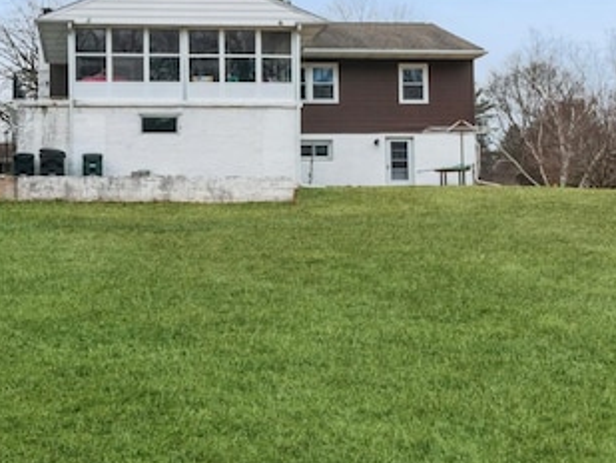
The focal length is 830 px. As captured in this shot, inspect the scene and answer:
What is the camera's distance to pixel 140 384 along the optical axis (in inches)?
228

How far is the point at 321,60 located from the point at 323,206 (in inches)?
351

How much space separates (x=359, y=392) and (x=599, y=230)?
893 centimetres

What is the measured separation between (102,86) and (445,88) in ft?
35.5

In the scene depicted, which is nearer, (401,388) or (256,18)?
(401,388)

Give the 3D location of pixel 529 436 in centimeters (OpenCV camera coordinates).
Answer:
(132, 124, 534)

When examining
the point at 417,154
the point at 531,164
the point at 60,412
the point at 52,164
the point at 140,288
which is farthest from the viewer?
the point at 531,164

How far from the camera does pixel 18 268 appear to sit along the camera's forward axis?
30.7 ft

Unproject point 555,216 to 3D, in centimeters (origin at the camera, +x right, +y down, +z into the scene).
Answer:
(424, -28, 1527)

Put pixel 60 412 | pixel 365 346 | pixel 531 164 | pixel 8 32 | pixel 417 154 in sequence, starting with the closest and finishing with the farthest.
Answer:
pixel 60 412
pixel 365 346
pixel 417 154
pixel 8 32
pixel 531 164

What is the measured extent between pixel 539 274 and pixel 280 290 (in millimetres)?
3116

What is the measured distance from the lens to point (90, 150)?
18904mm

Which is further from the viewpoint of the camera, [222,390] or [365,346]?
[365,346]

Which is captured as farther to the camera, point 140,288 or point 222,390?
point 140,288

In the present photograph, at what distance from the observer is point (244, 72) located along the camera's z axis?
19810 mm

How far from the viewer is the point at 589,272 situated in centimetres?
1017

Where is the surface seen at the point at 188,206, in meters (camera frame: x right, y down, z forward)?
(-2.35, -0.49, 16.15)

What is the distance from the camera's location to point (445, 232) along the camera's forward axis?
1305 cm

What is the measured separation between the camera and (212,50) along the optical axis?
64.5ft

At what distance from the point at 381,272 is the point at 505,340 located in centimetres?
274

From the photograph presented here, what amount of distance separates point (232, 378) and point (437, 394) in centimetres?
143

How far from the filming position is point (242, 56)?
19.7m

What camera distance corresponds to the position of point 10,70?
3588 centimetres
